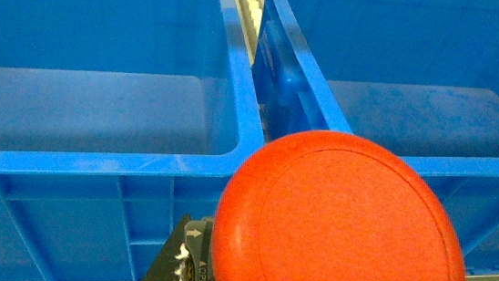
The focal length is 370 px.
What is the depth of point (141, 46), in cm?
47.5
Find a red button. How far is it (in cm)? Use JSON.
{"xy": [339, 245], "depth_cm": 5.4}
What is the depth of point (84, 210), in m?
0.216
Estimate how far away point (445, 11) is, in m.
0.486
